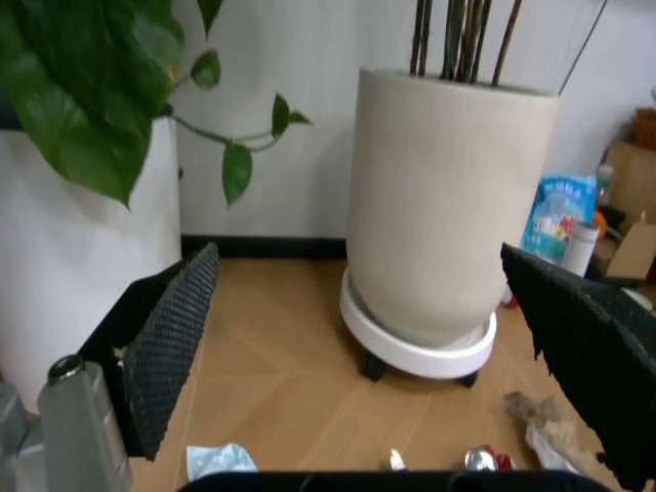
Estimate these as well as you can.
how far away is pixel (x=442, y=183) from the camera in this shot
around 58.7 centimetres
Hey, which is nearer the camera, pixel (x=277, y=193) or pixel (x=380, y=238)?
pixel (x=380, y=238)
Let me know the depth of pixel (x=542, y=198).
around 115.8 centimetres
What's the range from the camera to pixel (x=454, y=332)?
around 69.3 centimetres
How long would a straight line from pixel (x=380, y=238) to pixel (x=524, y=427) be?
around 44.9 centimetres
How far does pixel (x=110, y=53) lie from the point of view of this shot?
around 39.5 centimetres
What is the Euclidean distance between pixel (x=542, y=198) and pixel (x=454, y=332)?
around 73.1 centimetres
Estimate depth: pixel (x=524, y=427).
around 71.9 centimetres
